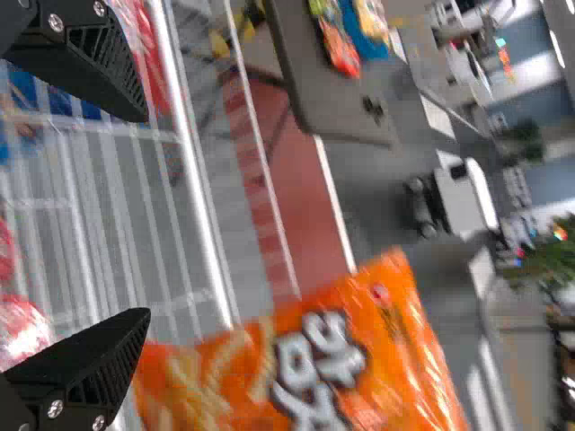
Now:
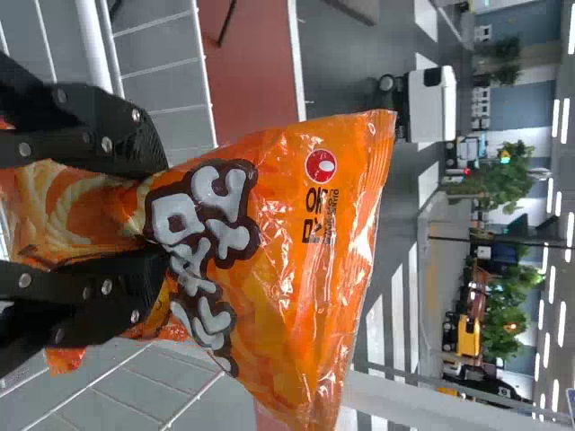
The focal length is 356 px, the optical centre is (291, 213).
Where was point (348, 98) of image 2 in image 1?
[381, 203]
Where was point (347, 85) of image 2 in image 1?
[378, 192]
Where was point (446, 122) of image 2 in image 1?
[484, 208]
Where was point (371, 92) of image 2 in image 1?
[402, 194]
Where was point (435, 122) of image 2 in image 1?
[472, 210]
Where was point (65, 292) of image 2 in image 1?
out of view
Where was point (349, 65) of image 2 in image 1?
[376, 174]
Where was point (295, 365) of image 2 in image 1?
out of view
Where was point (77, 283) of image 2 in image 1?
on the gripper
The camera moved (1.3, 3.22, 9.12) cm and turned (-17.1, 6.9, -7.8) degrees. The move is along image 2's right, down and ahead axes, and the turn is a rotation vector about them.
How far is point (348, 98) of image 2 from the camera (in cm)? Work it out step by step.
Same point in image 1: (381, 203)
Lens distortion: small
Corrected for the turn = (381, 203) rotated by (17.1, -6.9, 7.8) degrees = (348, 104)
Parallax in y = 104 − 98 = 6 px, too small to triangulate
Depth ≈ 298.7 cm
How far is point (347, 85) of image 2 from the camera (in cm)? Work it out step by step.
Same point in image 1: (378, 192)
Lens distortion: small
Corrected for the turn = (378, 192) rotated by (17.1, -6.9, 7.8) degrees = (347, 92)
Parallax in y = 92 − 85 = 7 px, too small to triangulate
Depth ≈ 295.1 cm
